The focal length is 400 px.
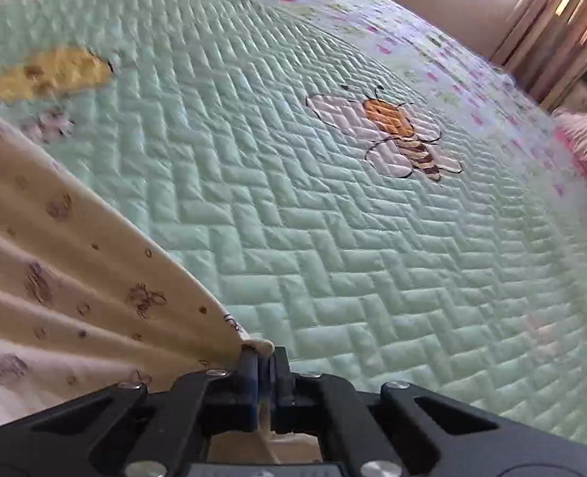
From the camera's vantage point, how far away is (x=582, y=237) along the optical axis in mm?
484

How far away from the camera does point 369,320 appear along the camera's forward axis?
0.704ft

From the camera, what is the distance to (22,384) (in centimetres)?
10.2

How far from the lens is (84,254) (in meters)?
0.131

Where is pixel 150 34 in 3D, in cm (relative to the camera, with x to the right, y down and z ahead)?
(-13.1, -19.6, 32.7)

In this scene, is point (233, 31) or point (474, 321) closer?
point (474, 321)

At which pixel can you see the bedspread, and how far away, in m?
(318, 231), 0.242 m

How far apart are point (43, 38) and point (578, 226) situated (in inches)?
28.02

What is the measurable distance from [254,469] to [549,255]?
1.436ft

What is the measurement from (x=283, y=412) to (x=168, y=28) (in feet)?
1.243

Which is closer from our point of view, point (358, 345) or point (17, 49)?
point (358, 345)

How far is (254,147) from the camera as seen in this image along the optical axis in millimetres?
270

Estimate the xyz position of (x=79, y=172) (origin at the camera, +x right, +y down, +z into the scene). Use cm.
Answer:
(-11.7, -3.8, 19.6)

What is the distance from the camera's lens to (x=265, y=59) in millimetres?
374

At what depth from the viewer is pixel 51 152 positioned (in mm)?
196

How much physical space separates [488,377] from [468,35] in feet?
6.991

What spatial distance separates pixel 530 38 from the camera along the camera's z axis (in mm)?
1573

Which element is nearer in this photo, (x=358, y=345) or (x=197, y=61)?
(x=358, y=345)
